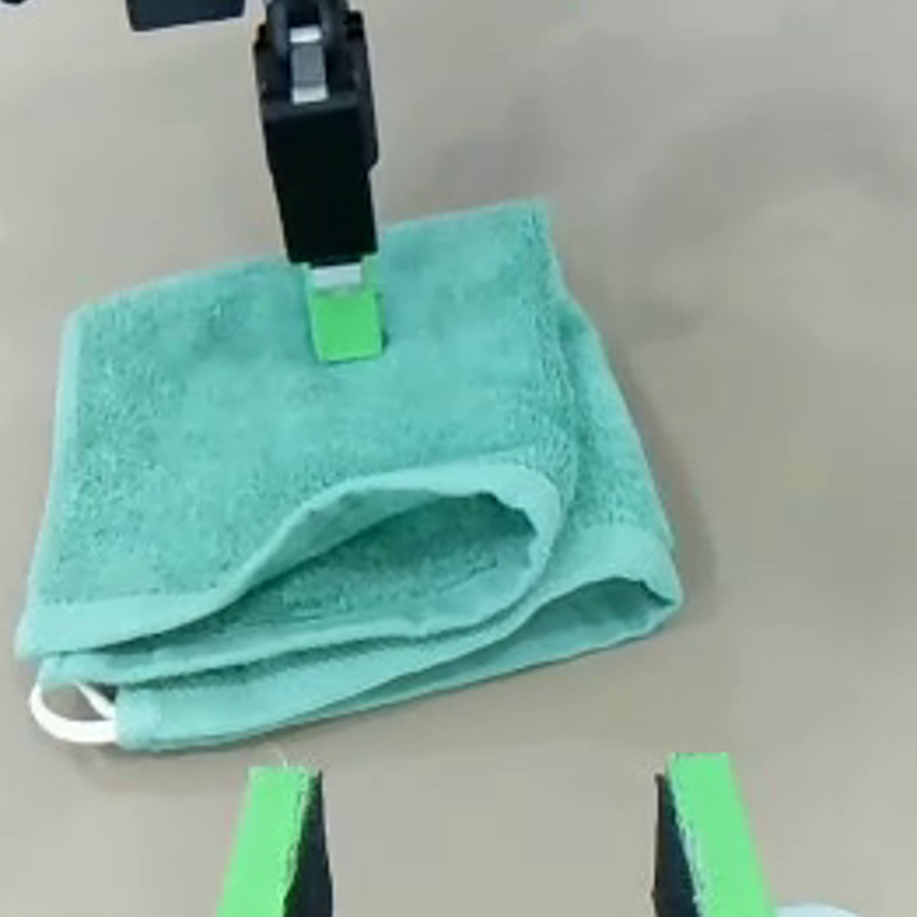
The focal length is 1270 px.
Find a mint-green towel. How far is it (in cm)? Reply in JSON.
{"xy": [292, 540], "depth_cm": 34.9}
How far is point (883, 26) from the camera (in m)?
0.53
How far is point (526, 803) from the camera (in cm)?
32.9
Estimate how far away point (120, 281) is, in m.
0.48
